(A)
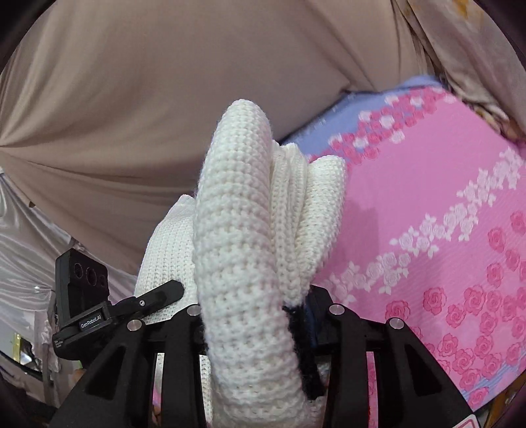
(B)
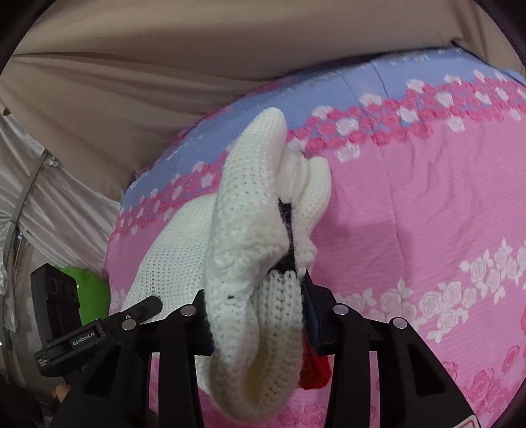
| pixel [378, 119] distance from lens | 24.0cm |
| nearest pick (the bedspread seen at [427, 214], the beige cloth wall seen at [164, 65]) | The bedspread |
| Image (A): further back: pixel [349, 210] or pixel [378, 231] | Pixel [349, 210] |
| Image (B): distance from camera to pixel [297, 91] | 36.8cm |
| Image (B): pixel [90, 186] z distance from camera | 57.5cm |
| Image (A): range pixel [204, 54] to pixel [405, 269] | 59.4cm |
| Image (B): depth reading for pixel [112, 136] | 52.2cm |
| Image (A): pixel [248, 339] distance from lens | 6.2cm |
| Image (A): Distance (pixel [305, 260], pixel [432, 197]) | 30.2cm |
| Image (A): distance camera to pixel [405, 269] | 24.3cm |
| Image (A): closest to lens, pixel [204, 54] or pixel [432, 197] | Pixel [432, 197] |
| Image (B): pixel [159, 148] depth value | 67.0cm |
